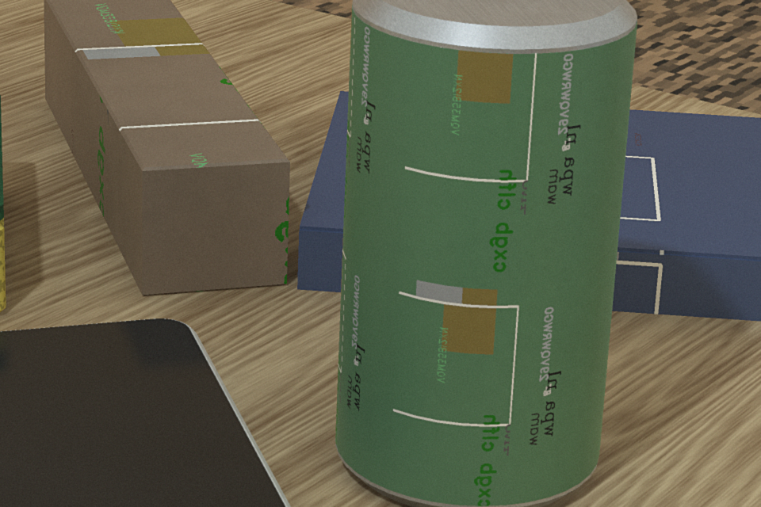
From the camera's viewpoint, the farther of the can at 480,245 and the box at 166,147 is the box.
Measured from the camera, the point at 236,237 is 65.7 centimeters away.
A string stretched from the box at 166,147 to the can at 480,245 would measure 17.1 centimeters.
